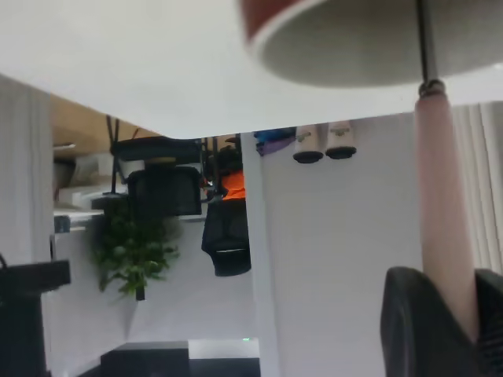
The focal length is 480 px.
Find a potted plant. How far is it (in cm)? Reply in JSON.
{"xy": [134, 253], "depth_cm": 384.8}
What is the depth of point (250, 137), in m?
1.79
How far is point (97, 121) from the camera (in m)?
2.63
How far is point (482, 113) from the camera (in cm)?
119.0
